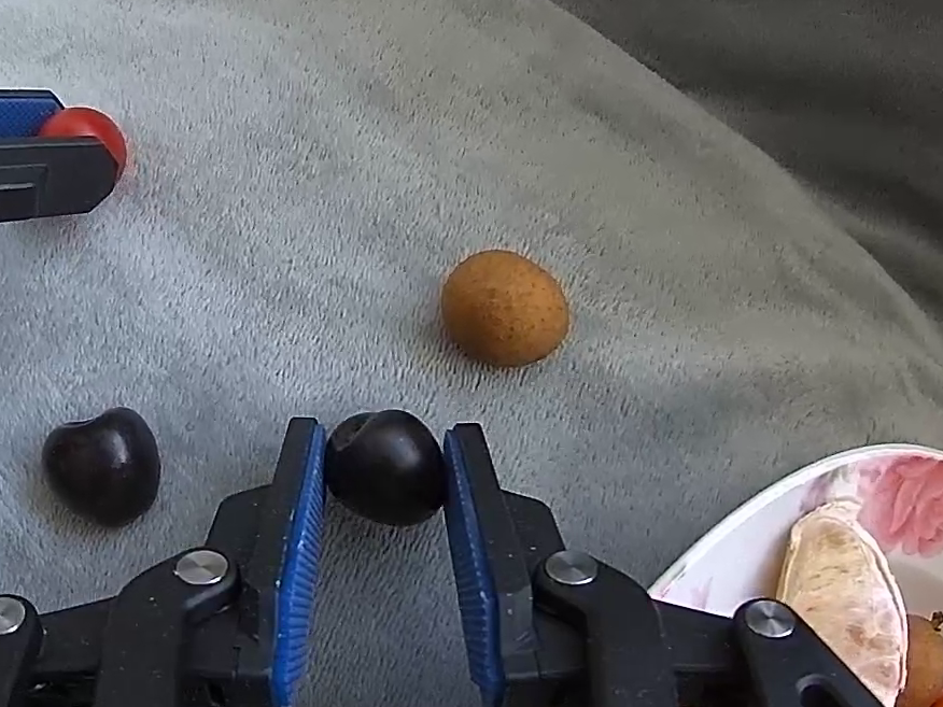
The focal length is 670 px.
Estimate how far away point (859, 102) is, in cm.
17.3
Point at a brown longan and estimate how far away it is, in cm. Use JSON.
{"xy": [504, 308], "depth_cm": 13.4}
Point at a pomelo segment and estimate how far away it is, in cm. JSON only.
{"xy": [841, 591], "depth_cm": 9.6}
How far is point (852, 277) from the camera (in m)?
0.16
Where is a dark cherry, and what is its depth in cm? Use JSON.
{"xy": [385, 467], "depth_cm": 11.5}
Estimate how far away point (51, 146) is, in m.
0.14
